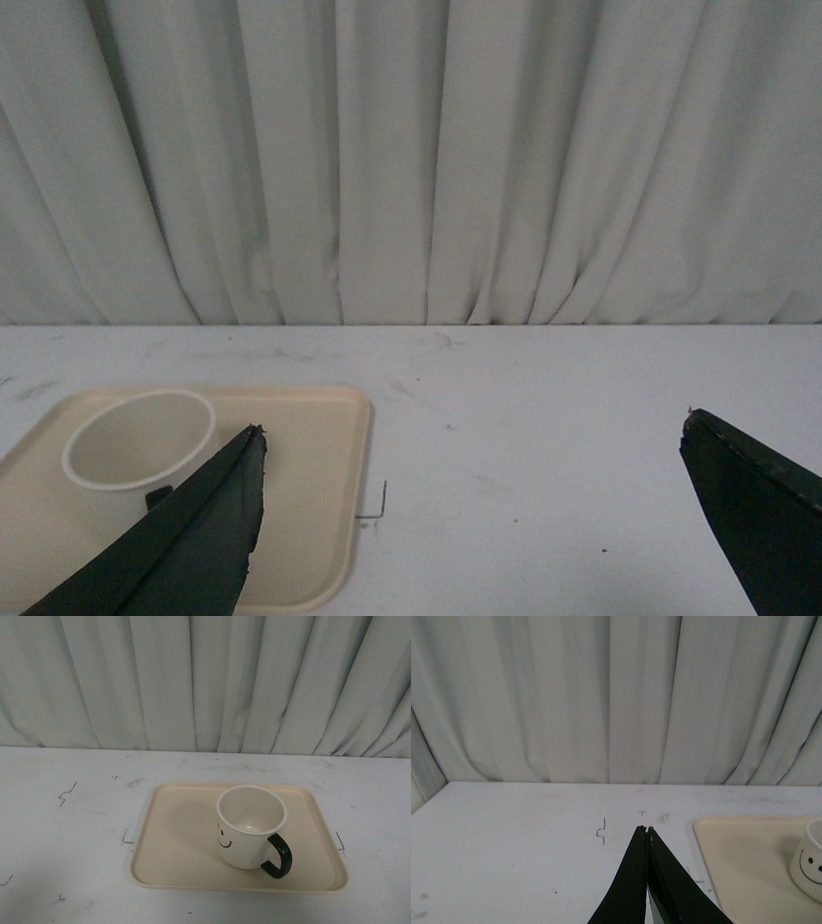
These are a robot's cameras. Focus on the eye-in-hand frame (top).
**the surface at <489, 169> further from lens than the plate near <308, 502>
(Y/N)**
Y.

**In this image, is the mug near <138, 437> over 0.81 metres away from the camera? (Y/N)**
N.

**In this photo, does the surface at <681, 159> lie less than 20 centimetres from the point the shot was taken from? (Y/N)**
N.

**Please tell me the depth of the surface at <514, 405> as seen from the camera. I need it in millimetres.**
499 millimetres.

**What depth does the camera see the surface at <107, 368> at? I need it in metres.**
0.560 metres.

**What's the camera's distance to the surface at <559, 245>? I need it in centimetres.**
54.5 centimetres.

